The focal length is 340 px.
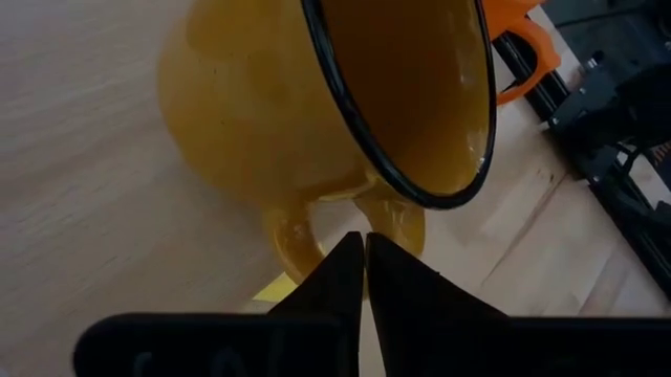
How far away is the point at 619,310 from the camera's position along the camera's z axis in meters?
0.48

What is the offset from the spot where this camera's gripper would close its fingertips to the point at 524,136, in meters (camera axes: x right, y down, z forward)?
(0.255, -0.098, 0.370)

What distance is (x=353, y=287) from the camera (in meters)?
0.07

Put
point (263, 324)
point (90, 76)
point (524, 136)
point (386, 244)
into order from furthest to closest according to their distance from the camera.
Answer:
point (524, 136), point (90, 76), point (386, 244), point (263, 324)

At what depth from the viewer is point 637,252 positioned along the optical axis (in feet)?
1.72

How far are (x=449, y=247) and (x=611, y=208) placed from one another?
31.8 cm

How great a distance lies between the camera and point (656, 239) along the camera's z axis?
0.52 m

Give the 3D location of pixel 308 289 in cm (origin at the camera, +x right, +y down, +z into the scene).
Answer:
(-0.6, 1.9, 6.7)

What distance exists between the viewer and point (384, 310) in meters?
0.08

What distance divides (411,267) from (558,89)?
0.52 m

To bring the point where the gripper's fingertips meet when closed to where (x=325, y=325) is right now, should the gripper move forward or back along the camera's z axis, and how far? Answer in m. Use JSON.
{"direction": "back", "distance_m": 0.075}

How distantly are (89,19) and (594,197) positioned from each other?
63.9cm

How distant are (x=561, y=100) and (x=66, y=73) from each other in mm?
555

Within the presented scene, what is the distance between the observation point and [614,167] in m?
0.50

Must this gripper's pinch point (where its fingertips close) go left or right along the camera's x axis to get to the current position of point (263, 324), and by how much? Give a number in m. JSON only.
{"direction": "left", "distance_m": 0.018}

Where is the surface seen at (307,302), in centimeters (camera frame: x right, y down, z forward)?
(-0.6, 2.0, 6.3)

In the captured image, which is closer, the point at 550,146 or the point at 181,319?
the point at 181,319

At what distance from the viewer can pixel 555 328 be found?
0.04 meters

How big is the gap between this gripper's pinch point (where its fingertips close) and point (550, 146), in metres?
0.51

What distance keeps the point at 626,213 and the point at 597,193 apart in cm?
5.2

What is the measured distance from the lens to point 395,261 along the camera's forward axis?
0.08m

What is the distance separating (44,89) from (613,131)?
60.7cm

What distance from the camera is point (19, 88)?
7.20 inches

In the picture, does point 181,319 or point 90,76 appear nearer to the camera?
point 181,319

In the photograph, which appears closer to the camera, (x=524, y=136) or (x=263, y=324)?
(x=263, y=324)

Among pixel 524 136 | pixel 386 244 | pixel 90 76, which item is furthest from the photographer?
pixel 524 136

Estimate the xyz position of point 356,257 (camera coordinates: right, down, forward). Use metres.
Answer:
(0.005, 0.016, 0.086)
